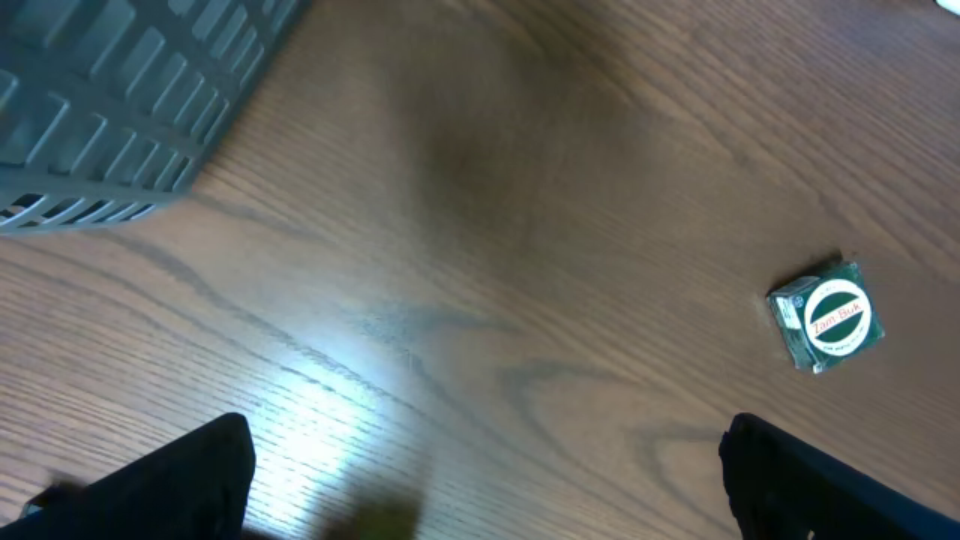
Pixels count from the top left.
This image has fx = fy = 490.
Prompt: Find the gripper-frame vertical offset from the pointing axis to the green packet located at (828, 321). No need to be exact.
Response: The gripper should go 0.12 m down.

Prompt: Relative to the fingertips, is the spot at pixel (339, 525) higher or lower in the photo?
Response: In the photo, the spot at pixel (339, 525) appears lower than the fingertips.

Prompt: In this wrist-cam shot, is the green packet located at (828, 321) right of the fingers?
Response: Yep

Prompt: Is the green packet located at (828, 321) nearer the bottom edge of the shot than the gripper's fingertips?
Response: Nope.

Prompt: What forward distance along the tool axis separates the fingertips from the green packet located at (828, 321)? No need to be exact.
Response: About 0.23 m along the axis.

